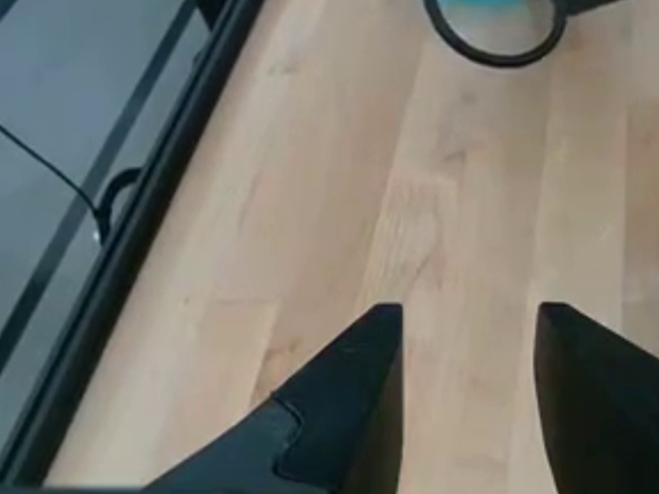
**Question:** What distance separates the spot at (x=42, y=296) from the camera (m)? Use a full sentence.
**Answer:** The depth of the spot at (x=42, y=296) is 2.162 m.

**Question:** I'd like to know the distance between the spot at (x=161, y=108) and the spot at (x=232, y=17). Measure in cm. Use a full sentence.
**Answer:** As the crow flies, the spot at (x=161, y=108) to the spot at (x=232, y=17) is 192.5 cm.

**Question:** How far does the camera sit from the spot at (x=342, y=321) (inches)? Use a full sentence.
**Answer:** Looking through the camera, the spot at (x=342, y=321) is about 16.6 in away.

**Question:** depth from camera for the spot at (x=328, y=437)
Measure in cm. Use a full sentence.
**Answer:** In camera coordinates, the spot at (x=328, y=437) has a depth of 6.8 cm.

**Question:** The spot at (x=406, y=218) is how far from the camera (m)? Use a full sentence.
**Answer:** The z-distance from the camera to the spot at (x=406, y=218) is 0.447 m.

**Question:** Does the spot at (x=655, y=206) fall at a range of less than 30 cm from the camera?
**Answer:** No

